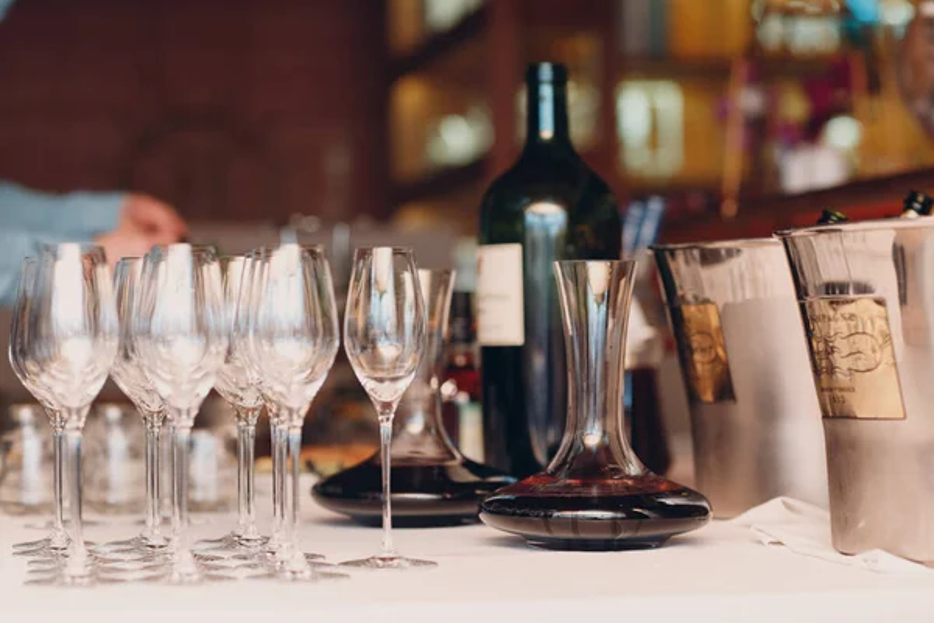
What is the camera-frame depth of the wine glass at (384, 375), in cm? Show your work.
Edge pixels: (389, 247), (389, 568)
Physical span across the line of sight ≈ 23.9 cm
Span in pixels = 568 − 247 = 321 px
Focal length ≈ 2400 px
Depth = focal length × physical span ÷ span in pixels = 2400 × 23.9 ÷ 321 = 178.7 cm
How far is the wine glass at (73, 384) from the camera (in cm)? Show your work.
Edge pixels: (82, 242), (49, 579)
Physical span across the line of sight ≈ 24.1 cm
Span in pixels = √((82 − 49)² + (579 − 242)²) = 339 px
Depth = focal length × physical span ÷ span in pixels = 2400 × 24.1 ÷ 339 = 170.6 cm
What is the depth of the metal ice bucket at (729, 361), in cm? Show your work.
Edge pixels: (715, 241), (764, 502)
Physical span across the line of sight ≈ 22.4 cm
Span in pixels = √((764 − 715)² + (502 − 241)²) = 266 px
Depth = focal length × physical span ÷ span in pixels = 2400 × 22.4 ÷ 266 = 202.1 cm
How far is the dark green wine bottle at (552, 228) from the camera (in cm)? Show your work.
Edge pixels: (552, 61), (533, 473)
Physical span across the line of sight ≈ 36.3 cm
Span in pixels = √((552 − 533)² + (473 − 61)²) = 412 px
Depth = focal length × physical span ÷ span in pixels = 2400 × 36.3 ÷ 412 = 211.5 cm
